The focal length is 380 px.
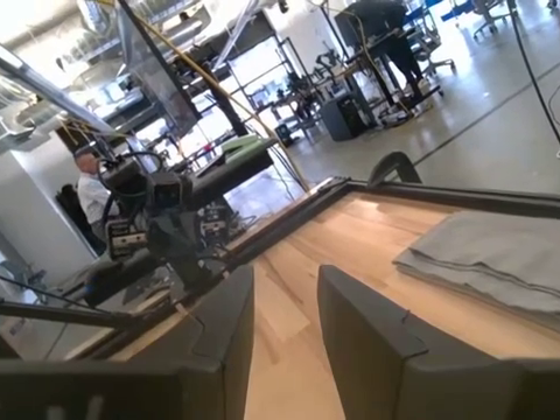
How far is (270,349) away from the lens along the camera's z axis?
1.484ft

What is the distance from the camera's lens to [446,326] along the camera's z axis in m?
0.347

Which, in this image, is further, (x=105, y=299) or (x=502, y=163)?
(x=502, y=163)

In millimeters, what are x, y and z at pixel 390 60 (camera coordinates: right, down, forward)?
(1170, -1602, 4124)

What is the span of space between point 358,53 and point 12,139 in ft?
13.697

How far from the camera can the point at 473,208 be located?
49.8 cm

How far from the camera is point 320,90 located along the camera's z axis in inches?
183.28

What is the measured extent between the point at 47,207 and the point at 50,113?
1.234m

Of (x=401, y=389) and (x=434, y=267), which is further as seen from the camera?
(x=434, y=267)

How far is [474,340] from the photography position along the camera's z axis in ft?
1.050

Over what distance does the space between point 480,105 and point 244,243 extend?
10.808ft

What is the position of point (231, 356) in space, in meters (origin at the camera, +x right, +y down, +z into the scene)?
(-0.008, 0.023, 0.060)

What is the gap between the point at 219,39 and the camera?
4.810 metres

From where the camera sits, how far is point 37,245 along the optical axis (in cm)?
484.4

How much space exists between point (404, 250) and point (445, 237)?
0.062 m

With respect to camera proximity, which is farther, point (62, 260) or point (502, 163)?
point (62, 260)

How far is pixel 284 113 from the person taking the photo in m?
4.980
